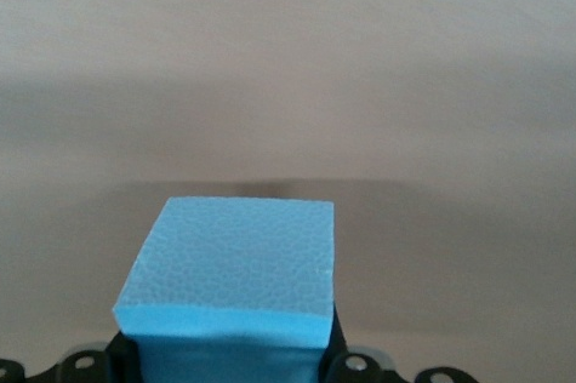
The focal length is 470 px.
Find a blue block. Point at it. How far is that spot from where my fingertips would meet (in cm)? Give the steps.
Where the fingertips would meet: at (237, 340), depth ≈ 16.4 cm
Blue block: at (223, 303), depth ≈ 12.0 cm
Ahead = object depth - fingertip depth = 12.0 - 16.4 = -4.4 cm
Right of the fingertips ≈ -0.1 cm
Down from the fingertips ≈ -2.6 cm
Straight-line distance = √(ahead² + right² + down²) = √((-4.4)² + (-0.1)² + (-2.6)²) = 5.1 cm
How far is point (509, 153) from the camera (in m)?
0.194
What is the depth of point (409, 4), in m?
0.181
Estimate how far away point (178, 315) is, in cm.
12.1
